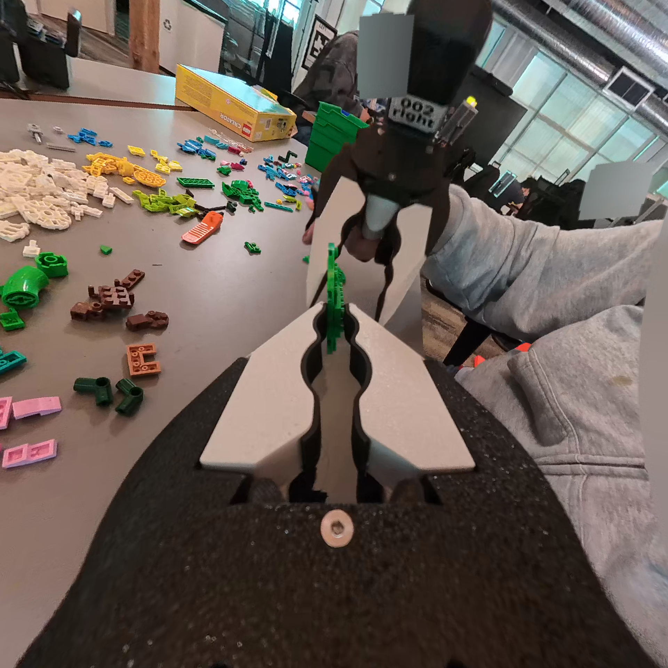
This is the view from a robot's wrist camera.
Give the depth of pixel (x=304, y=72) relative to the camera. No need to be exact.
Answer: Around 2.59m.
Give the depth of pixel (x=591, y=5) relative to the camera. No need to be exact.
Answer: Around 3.49m.
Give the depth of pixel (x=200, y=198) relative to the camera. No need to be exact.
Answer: Around 0.37m.
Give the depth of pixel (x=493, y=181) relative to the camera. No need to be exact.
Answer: Around 4.10m.
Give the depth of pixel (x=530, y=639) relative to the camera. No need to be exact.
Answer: Around 0.04m.
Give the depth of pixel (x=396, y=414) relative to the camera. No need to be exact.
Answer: Around 0.08m.
